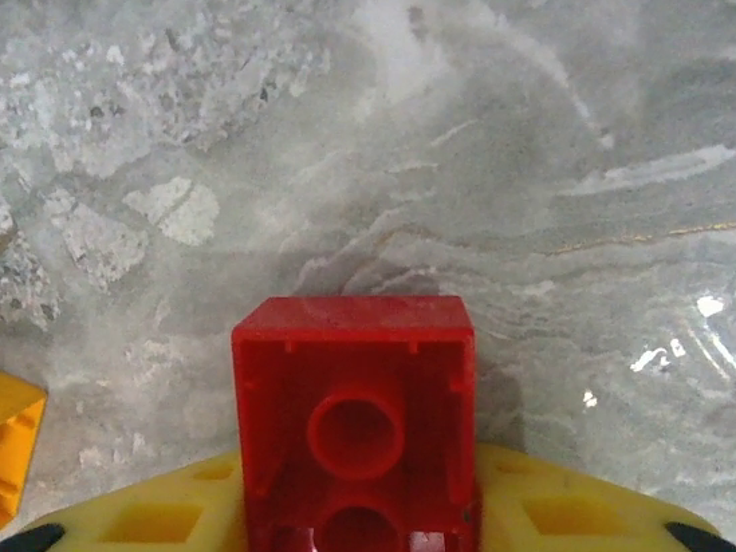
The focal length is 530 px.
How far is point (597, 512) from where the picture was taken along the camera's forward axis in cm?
7.0

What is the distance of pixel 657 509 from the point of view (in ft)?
0.22

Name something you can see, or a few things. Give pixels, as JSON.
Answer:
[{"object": "red lego", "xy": [357, 403]}]

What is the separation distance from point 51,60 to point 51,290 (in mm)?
41

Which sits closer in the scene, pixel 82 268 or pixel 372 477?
pixel 372 477

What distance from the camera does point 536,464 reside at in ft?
0.26

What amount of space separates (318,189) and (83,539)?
5.8 centimetres

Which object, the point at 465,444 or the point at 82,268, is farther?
the point at 82,268

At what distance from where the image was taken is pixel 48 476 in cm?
10.6

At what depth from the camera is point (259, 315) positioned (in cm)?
7.8

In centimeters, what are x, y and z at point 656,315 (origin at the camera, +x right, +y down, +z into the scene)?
(4.7, 0.6, 8.5)

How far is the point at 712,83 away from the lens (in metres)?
0.08

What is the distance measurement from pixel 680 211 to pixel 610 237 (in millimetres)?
11

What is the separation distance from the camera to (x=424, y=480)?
3.20 inches

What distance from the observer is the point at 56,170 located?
9.2 cm

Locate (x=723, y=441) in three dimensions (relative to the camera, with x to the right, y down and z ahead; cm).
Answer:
(5.9, 2.8, 8.8)
